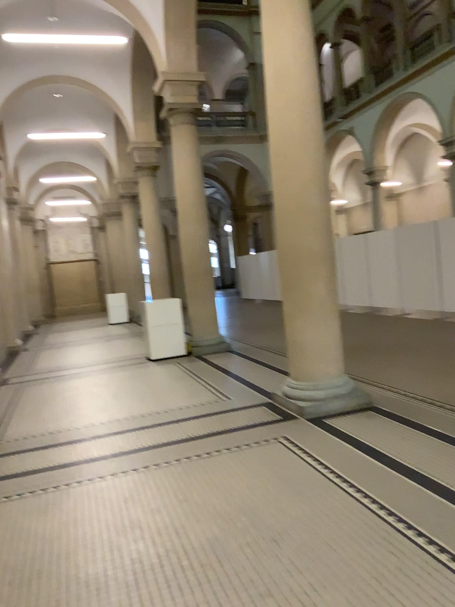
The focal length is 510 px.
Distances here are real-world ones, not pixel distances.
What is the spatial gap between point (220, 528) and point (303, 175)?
309 centimetres

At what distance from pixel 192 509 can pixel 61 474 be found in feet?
4.31

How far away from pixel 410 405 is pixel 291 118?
2.75 metres

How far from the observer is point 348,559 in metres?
2.37

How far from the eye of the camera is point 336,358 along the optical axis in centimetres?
471

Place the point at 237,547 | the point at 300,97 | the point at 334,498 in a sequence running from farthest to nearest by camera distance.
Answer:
1. the point at 300,97
2. the point at 334,498
3. the point at 237,547

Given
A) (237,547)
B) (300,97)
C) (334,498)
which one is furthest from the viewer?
(300,97)

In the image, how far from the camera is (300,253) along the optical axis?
4.65m

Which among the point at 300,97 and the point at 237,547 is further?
the point at 300,97

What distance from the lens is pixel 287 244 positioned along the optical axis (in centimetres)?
468

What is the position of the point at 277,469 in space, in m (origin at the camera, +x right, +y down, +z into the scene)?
(0.33, 1.15, 3.47)

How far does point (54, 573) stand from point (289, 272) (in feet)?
10.2

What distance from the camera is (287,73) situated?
4473 mm

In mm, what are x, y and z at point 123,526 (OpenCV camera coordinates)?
(-601, 1282, 2895)

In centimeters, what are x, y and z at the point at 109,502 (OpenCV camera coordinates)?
(-76, 128, 323)

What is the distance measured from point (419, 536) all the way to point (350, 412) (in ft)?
6.46

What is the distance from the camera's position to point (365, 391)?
479 cm

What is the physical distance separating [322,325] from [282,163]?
151 cm

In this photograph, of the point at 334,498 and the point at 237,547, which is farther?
the point at 334,498

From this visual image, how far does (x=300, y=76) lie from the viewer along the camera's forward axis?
178 inches

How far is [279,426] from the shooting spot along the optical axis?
4340 millimetres

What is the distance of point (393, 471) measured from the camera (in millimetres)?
3262
